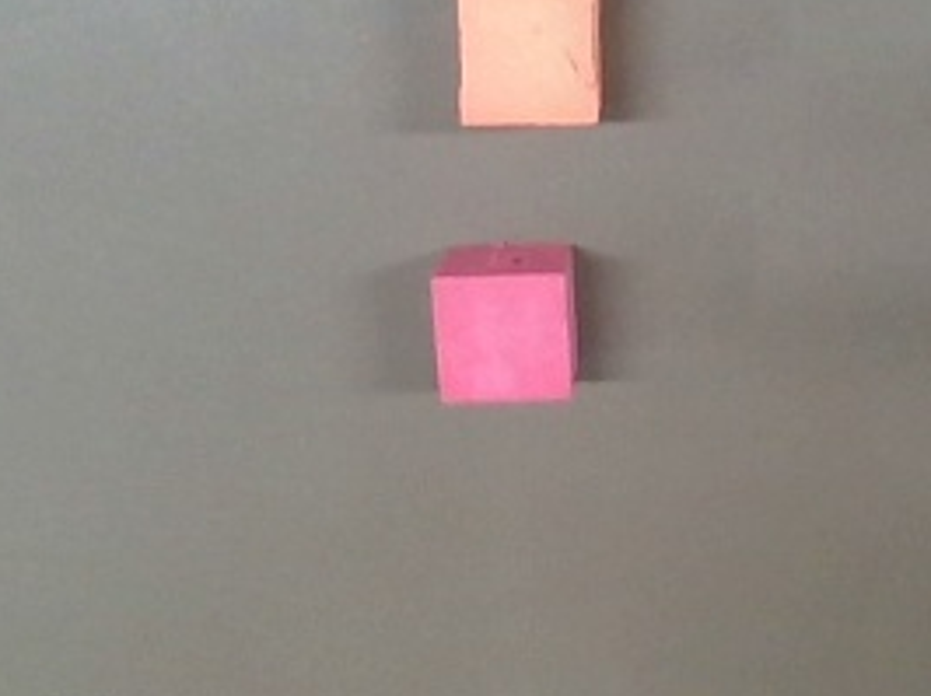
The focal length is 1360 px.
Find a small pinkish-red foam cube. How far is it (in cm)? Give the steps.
Location: (502, 295)
Edge pixels: (504, 246), (504, 400)
Size in pixels = 400 - 246 = 154 px
True size ~ 7.1 cm
Depth = focal length * true size / size in pixels = 1360 * 7.1 / 154 = 62.7 cm
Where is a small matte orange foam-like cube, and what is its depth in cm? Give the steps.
Location: (523, 22)
Edge pixels: (460, 48), (600, 48)
Size in pixels = 600 - 460 = 140 px
True size ~ 5.9 cm
Depth = focal length * true size / size in pixels = 1360 * 5.9 / 140 = 57.3 cm
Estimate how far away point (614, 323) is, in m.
0.663
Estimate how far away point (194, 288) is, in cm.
66.2
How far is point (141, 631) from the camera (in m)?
0.706
